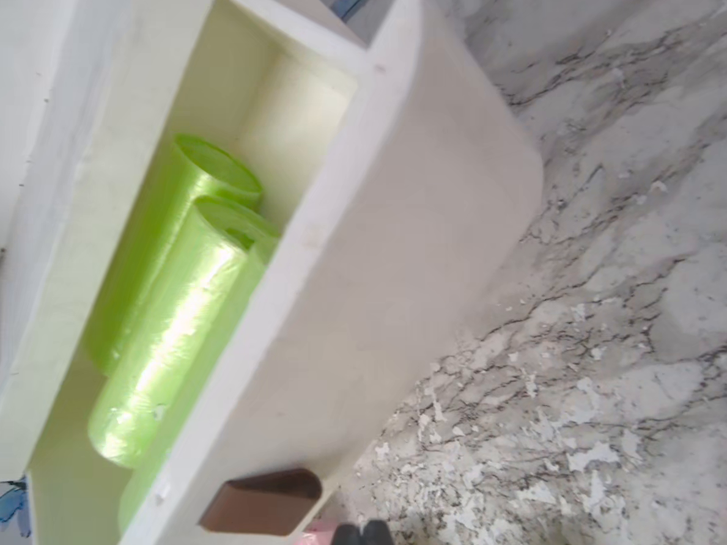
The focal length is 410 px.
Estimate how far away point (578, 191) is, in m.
0.27
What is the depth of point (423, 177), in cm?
9.1
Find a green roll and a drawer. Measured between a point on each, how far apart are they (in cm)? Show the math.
Green roll: pixel (226, 241), depth ≈ 16.0 cm
Drawer: pixel (381, 142), depth ≈ 7.9 cm
Difference across the image ≈ 5.4 cm
Depth difference = 16.0 − 7.9 = 8.1 cm
Total distance = √(difference across the image² + depth difference²) = √(5.4² + 8.1²) = 9.7 cm
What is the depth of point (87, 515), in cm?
21.2
